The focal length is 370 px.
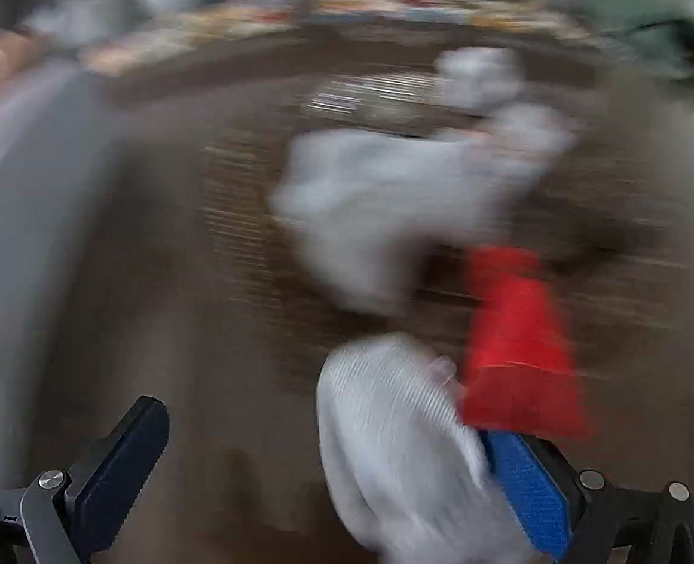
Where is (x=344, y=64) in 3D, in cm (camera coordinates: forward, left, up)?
(34.5, -0.1, 23.2)

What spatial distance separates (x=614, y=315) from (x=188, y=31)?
3.728ft

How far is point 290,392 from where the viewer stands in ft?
0.496

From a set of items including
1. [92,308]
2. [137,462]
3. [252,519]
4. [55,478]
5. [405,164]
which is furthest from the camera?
[92,308]

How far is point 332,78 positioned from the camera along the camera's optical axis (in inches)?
12.75

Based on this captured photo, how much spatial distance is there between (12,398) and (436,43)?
538 mm

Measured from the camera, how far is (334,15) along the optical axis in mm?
695

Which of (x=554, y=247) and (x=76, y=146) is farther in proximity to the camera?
(x=76, y=146)

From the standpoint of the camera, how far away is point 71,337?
0.173m

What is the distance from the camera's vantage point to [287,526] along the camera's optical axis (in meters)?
0.118

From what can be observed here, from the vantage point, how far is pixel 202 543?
0.113 m

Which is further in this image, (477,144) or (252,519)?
(477,144)

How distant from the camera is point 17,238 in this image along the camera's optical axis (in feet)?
0.533

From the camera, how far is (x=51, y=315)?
0.184 m

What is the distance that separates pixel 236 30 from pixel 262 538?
0.966 meters

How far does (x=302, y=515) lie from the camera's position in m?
0.121

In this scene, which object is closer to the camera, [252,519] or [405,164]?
[252,519]

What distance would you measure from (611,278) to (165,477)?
9.84 inches

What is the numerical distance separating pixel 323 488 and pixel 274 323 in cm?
8.0

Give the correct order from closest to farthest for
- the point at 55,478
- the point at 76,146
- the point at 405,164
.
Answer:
1. the point at 55,478
2. the point at 405,164
3. the point at 76,146

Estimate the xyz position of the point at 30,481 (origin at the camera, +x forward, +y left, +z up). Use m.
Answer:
(0.121, 0.169, -0.107)

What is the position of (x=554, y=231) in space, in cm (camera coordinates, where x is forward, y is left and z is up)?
(19.3, -12.4, 3.1)

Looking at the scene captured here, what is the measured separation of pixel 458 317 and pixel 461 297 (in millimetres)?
11
